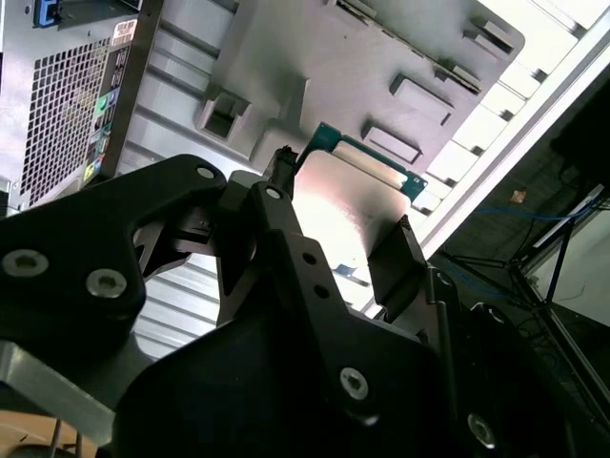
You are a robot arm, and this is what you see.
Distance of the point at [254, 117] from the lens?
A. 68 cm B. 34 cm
B. 34 cm
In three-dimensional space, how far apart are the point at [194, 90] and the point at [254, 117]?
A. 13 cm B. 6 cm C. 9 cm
B. 6 cm
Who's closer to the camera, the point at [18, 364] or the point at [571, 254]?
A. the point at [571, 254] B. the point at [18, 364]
B. the point at [18, 364]
